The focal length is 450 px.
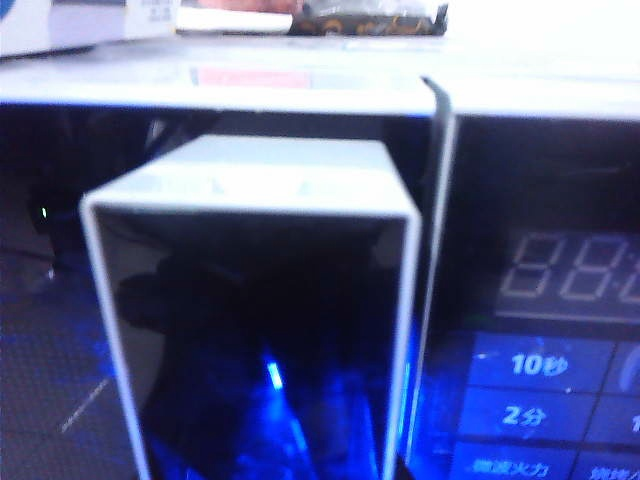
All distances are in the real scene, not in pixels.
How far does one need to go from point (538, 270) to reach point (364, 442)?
46 mm

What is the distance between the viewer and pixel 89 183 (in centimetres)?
8.1

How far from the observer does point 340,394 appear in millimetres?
57

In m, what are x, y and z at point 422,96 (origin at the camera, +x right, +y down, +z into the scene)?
(0.016, -0.023, 0.074)

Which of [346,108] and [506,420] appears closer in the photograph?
[346,108]

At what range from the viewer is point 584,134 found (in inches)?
2.83

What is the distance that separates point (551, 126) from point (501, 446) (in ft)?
0.233

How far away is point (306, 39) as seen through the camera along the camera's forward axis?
0.241 meters

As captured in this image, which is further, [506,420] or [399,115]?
[506,420]

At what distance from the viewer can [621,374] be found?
0.091 metres

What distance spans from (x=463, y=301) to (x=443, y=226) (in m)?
0.016

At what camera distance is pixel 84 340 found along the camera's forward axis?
3.78 inches

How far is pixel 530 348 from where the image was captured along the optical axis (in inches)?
3.57

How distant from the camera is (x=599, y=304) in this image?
85 mm

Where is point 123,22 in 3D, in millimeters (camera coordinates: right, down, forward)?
(-66, -71, 149)

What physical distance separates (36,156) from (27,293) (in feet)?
0.097

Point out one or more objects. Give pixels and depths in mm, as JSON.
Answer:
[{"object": "handle", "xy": [266, 299], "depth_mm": 51}]
